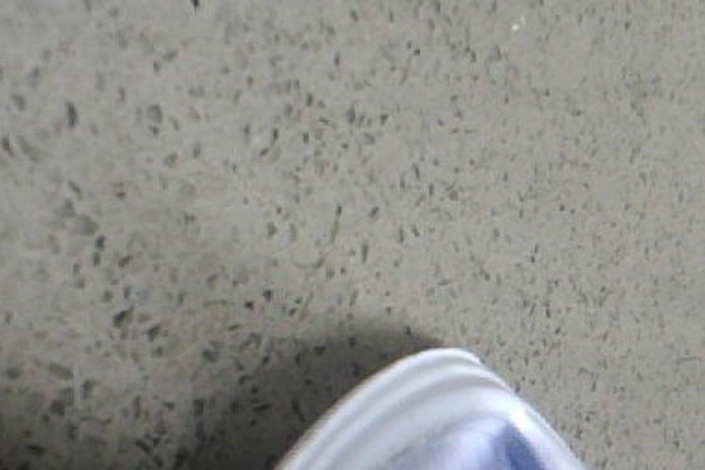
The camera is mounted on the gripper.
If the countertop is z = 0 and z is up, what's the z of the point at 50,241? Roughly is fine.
~0.00 meters
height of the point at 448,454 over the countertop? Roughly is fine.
~0.02 meters
